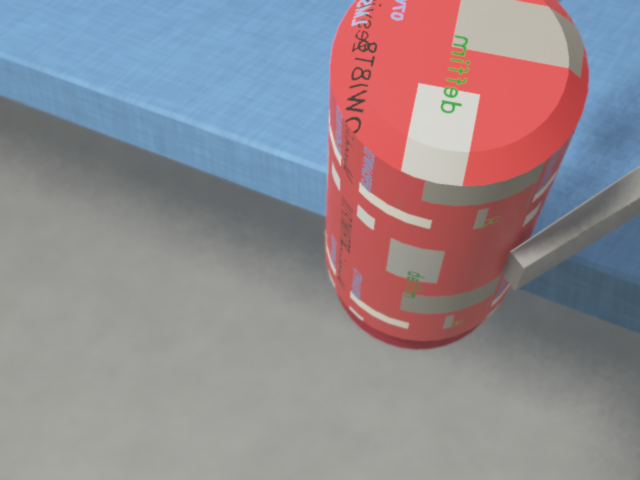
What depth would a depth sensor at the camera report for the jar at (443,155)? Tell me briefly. Maybe 306 millimetres.
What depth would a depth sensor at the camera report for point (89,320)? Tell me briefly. Maybe 1506 millimetres.
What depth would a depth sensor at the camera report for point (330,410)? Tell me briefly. Maybe 1389 millimetres.
